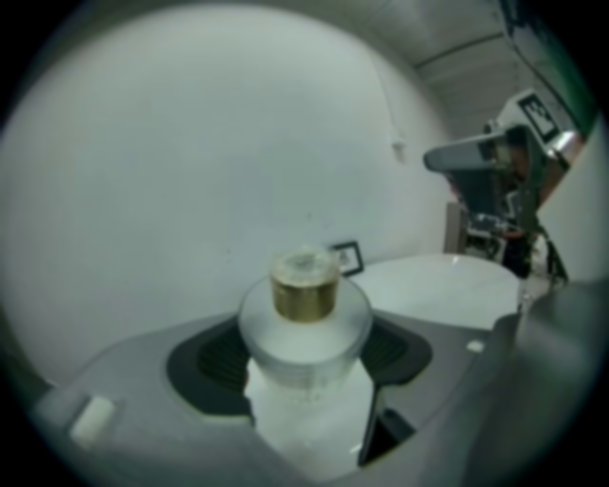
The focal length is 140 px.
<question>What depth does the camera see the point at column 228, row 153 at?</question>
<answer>313 millimetres.</answer>
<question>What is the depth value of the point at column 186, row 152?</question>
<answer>265 millimetres.</answer>
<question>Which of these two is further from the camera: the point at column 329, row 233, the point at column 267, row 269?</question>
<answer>The point at column 329, row 233.</answer>
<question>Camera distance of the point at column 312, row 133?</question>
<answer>399 millimetres.</answer>
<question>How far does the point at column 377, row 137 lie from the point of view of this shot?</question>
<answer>519 millimetres.</answer>
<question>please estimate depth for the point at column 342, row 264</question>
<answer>482 millimetres.</answer>
